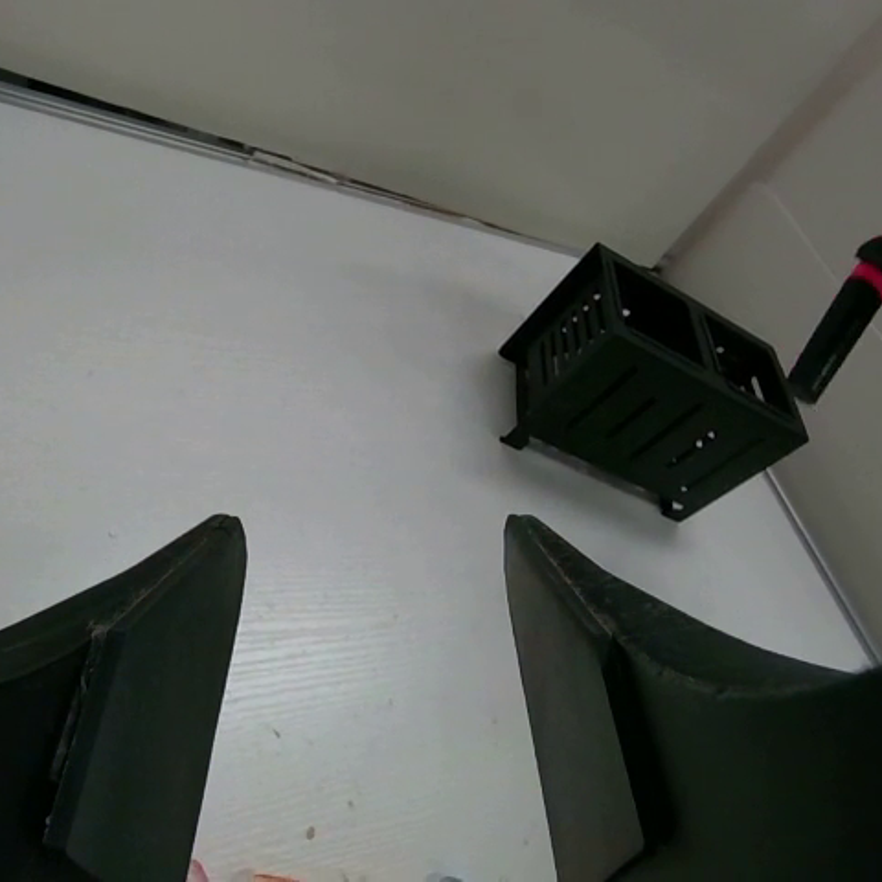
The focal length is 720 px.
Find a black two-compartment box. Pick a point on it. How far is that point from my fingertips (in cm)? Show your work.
Where the fingertips would meet: at (371, 530), depth ≈ 14.9 cm
Black two-compartment box: at (644, 414), depth ≈ 51.7 cm
Forward = object depth − fingertip depth = 51.7 − 14.9 = 36.8 cm
Right of the fingertips ≈ 18.1 cm
Down from the fingertips ≈ -4.3 cm
Distance = √(forward² + right² + down²) = √(36.8² + 18.1² + (-4.3)²) = 41.2 cm
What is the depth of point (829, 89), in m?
0.745
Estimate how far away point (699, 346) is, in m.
0.518
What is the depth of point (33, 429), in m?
0.367
